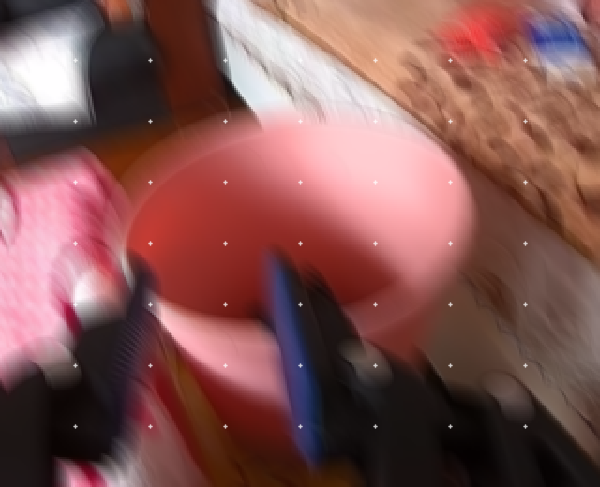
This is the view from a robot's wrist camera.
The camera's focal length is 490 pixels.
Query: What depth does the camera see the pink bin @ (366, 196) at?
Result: Approx. 40.0 cm
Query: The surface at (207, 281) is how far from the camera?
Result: Approx. 39.4 cm
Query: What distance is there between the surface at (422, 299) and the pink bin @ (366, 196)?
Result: Approx. 18.0 cm
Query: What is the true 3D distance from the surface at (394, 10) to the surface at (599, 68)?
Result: Approx. 32.0 cm
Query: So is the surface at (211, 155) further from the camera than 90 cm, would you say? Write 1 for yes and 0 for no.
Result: 0
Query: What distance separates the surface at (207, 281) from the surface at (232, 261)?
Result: Approx. 3.0 cm
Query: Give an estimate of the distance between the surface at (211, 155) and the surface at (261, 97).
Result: Approx. 80.8 cm
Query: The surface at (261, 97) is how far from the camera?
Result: Approx. 112.9 cm
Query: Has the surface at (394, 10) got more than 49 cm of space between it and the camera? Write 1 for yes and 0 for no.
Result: 1
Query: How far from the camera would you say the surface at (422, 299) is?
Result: Approx. 23.2 cm
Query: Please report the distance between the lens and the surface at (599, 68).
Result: Approx. 39.7 cm
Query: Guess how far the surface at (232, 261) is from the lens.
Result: Approx. 41.3 cm
